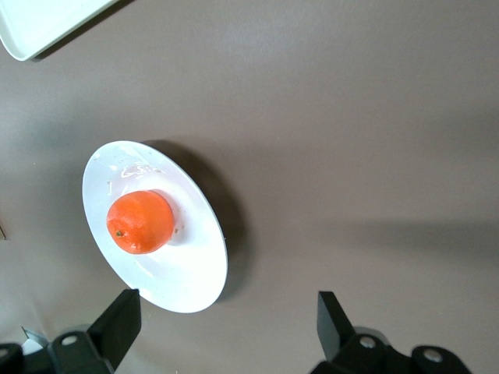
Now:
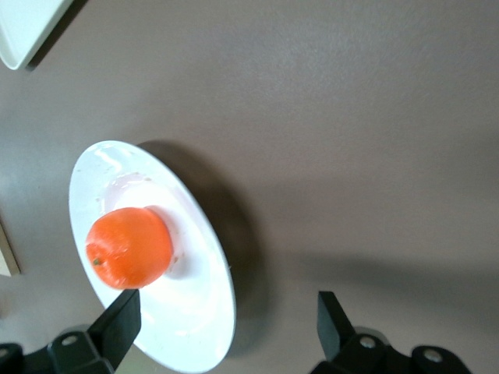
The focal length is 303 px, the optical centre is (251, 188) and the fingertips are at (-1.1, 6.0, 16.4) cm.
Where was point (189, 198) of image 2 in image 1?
[192, 185]
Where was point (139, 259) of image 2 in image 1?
[152, 231]
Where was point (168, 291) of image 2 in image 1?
[168, 254]
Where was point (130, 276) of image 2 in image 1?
[145, 244]
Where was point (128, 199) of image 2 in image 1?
[135, 183]
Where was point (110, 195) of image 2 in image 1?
[119, 180]
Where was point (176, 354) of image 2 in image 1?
[174, 301]
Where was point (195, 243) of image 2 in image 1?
[194, 219]
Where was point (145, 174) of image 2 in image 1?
[153, 166]
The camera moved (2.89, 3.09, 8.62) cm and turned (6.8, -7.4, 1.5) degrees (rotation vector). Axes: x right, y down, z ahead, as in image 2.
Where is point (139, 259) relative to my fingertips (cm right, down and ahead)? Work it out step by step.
In image 1: (152, 231)
Lens distortion: small
Corrected for the turn = (152, 231) rotated by (-6.8, 7.4, -1.5) degrees = (194, 269)
Disparity in x = 194 - 139 = 55 px
Pixels from centre = 194 - 251 = -57 px
Depth = (focal length · move right - pixels from centre · move ahead) / disparity = (303 · 2.89 - (-57) · 8.62) / 55 = (875.67 - (-491.34)) / 55 = 1367.01 / 55 = 24.9 cm
Right of the camera = (x - centre x) · depth / focal length = (139 - 251) · 24.9 / 303 = -9.2 cm
Down from the camera = (y - centre y) · depth / focal length = (259 - 188) · 24.9 / 303 = 5.8 cm
Offset = (right, down, depth) - fingertips = (-9.2, 5.8, 24.9) - (-1.1, 6.0, 16.4) = (-8.1, -0.2, 8.5) cm
Would closing now pinch that exact spot? no
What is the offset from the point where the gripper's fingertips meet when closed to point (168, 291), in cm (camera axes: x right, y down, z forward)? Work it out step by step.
In image 1: (168, 254)
Lens distortion: small
Corrected for the turn = (168, 254) rotated by (-6.8, 7.4, -1.5) degrees = (209, 292)
Disparity in x = 209 - 168 = 41 px
Pixels from centre = 209 - 251 = -42 px
Depth = (focal length · move right - pixels from centre · move ahead) / disparity = (303 · 2.89 - (-42) · 8.62) / 41 = (875.67 - (-362.04)) / 41 = 1237.71 / 41 = 30.2 cm
Right of the camera = (x - centre x) · depth / focal length = (168 - 251) · 30.2 / 303 = -8.3 cm
Down from the camera = (y - centre y) · depth / focal length = (291 - 188) · 30.2 / 303 = 10.3 cm
Offset = (right, down, depth) - fingertips = (-8.3, 10.3, 30.2) - (-1.1, 6.0, 16.4) = (-7.2, 4.3, 13.8) cm
Would closing now pinch that exact spot? no
